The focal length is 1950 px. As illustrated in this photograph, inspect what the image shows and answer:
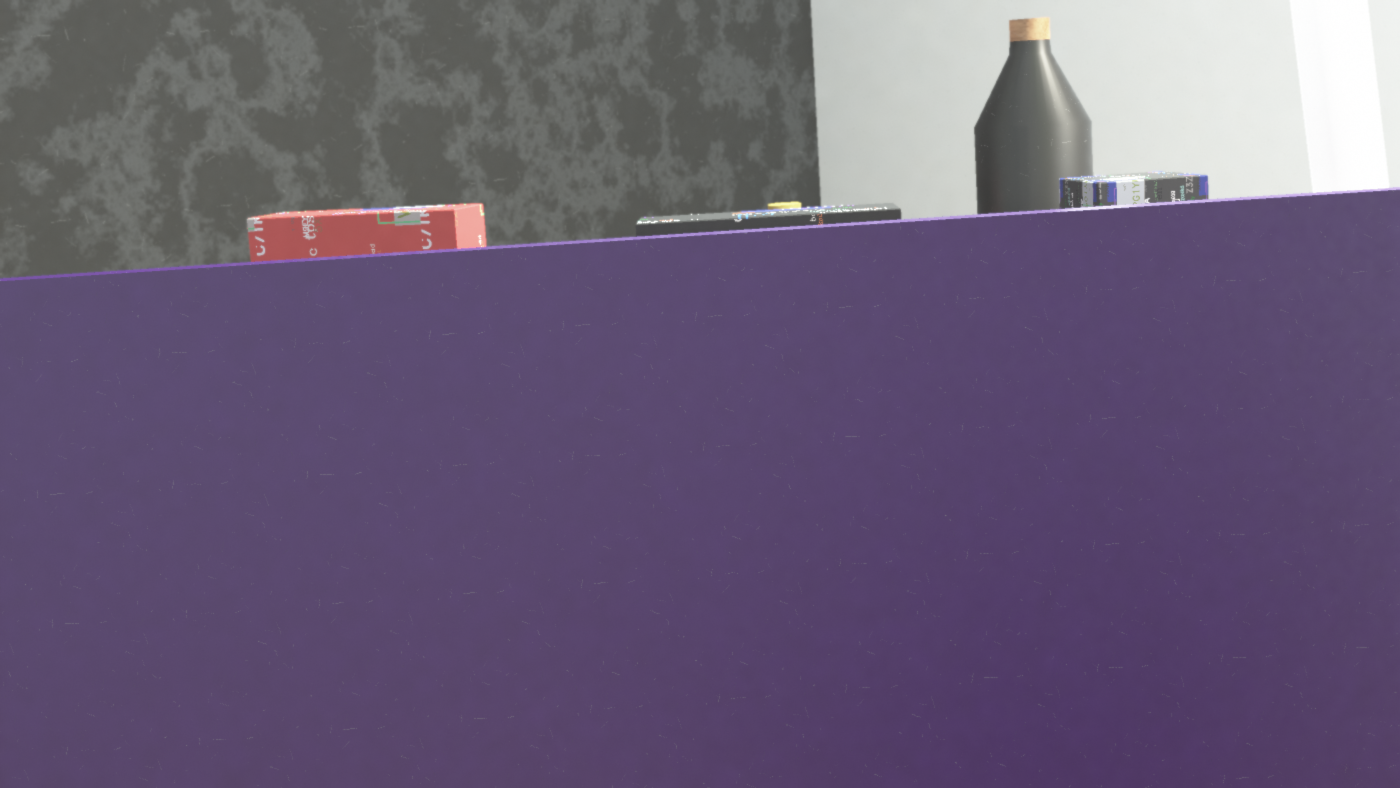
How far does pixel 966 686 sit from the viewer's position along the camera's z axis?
109.8 centimetres

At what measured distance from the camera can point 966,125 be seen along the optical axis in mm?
5102

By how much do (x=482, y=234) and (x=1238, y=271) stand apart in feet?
1.94

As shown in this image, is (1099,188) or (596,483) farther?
(1099,188)

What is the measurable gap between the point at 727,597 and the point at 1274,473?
31.4cm

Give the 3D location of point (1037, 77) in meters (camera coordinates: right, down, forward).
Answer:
(0.250, -0.234, 1.447)

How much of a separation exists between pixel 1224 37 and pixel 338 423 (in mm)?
3820

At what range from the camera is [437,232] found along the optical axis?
140.2 cm

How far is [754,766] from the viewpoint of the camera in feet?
3.60

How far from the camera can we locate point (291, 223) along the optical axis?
143.1 centimetres

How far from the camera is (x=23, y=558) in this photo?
1049mm

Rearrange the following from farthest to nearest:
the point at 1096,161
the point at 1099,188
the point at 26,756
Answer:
1. the point at 1096,161
2. the point at 1099,188
3. the point at 26,756

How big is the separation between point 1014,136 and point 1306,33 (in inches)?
13.68

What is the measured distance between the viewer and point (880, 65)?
5291 millimetres

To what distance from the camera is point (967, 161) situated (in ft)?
16.79

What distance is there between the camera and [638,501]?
42.08 inches

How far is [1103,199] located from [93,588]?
2.119ft

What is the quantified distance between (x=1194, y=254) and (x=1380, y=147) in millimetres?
642

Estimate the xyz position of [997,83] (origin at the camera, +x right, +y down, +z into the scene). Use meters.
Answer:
(0.223, -0.233, 1.467)

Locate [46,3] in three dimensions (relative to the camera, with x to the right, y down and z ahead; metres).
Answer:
(-1.329, -0.794, 3.973)

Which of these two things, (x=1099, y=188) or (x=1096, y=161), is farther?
(x=1096, y=161)

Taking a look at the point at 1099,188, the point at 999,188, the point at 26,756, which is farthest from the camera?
the point at 999,188
